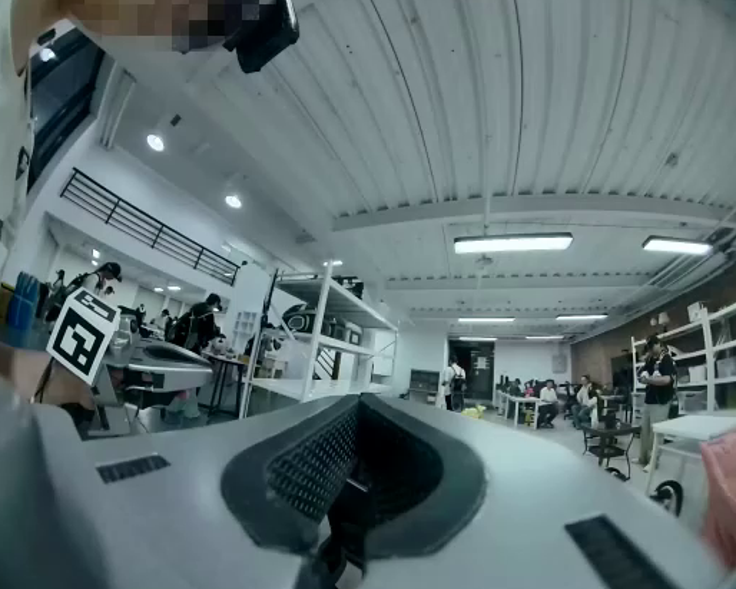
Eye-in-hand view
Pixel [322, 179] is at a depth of 1978 mm.
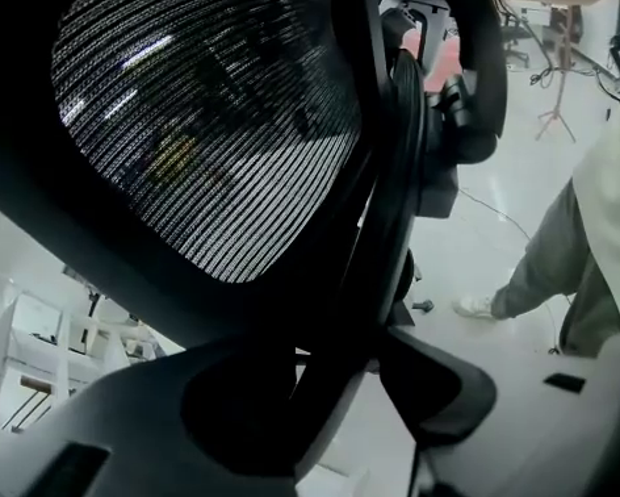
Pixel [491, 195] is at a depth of 953 mm.
